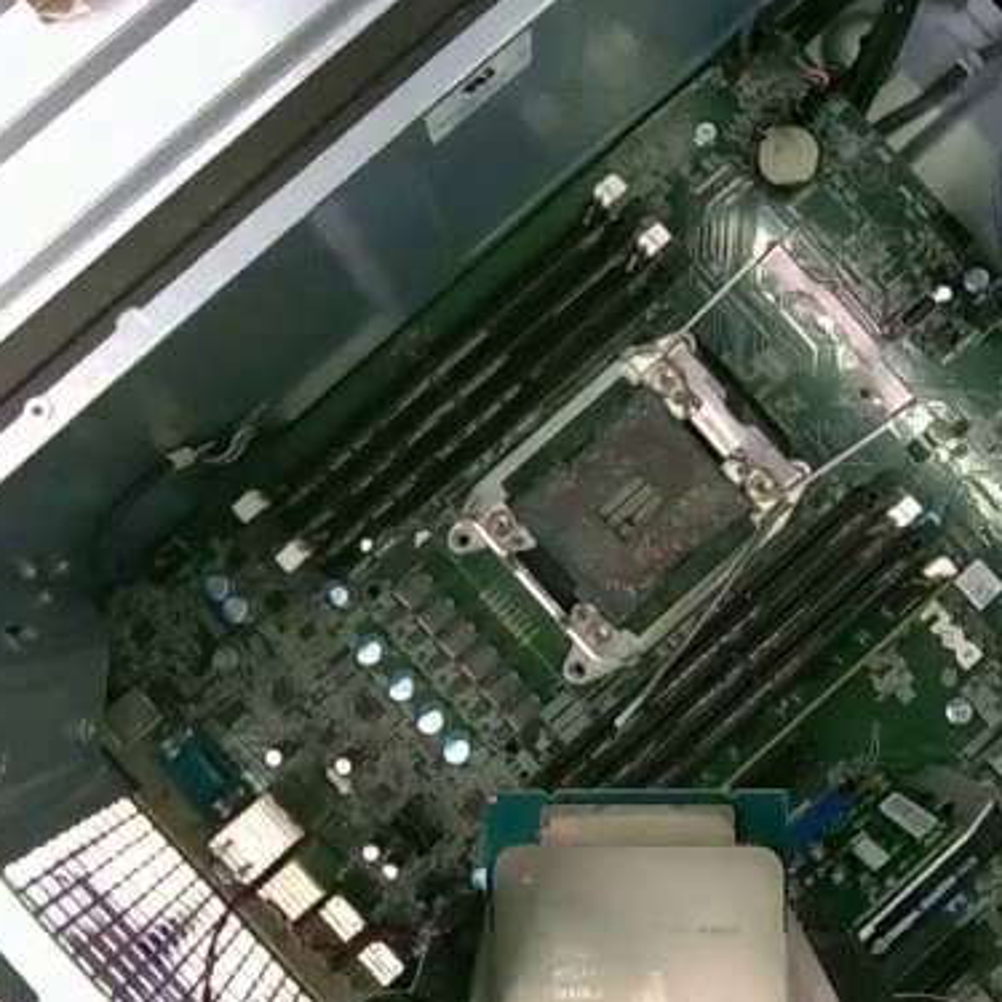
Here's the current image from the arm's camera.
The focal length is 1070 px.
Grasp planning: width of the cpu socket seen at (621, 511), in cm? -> 8.6 cm
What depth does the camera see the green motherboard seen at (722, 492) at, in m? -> 0.338 m
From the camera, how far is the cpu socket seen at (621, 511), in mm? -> 339 mm
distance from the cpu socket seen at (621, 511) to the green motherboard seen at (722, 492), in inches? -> 1.3 in
